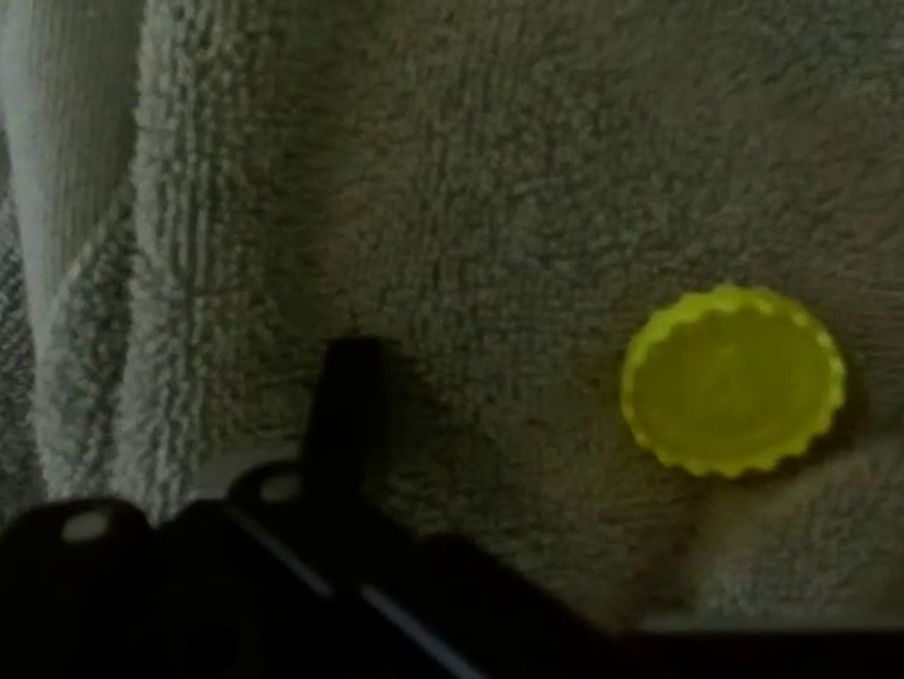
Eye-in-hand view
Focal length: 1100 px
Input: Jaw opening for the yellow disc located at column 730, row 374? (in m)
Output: ~0.030 metres
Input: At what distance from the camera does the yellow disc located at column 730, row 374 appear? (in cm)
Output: ~15.3 centimetres
